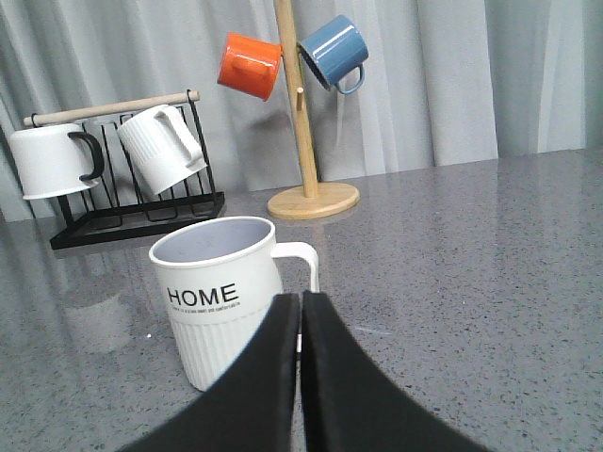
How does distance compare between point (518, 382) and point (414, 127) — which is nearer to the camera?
point (518, 382)

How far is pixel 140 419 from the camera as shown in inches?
11.45

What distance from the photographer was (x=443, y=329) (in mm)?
333

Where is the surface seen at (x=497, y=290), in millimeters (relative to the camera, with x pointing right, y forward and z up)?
(159, 373, -60)

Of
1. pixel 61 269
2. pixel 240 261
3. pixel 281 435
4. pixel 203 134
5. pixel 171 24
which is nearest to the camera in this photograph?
pixel 281 435

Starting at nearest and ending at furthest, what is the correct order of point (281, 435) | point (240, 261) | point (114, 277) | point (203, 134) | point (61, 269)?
point (281, 435) < point (240, 261) < point (114, 277) < point (61, 269) < point (203, 134)

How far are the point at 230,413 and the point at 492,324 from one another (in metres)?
0.31

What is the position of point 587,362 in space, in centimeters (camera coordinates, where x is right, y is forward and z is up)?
(17.4, 28.2, -8.9)

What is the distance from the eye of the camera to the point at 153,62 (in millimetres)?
730

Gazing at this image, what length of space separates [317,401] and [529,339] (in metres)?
0.29

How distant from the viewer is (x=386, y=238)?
19.89 inches

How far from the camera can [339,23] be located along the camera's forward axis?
0.59 metres

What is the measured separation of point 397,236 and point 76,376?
1.076 feet

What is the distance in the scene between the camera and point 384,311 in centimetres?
36.6

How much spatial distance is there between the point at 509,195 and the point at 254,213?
33.7cm

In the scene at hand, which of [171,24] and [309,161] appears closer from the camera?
[309,161]

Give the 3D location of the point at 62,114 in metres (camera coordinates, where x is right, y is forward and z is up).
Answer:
(-0.336, 0.666, 0.143)

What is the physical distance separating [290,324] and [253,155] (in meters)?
0.70

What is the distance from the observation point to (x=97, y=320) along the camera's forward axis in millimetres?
427

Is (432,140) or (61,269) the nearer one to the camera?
(61,269)

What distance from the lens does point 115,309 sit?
0.44 meters

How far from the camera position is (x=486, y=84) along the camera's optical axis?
26.64 inches

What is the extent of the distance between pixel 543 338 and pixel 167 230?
0.48 m
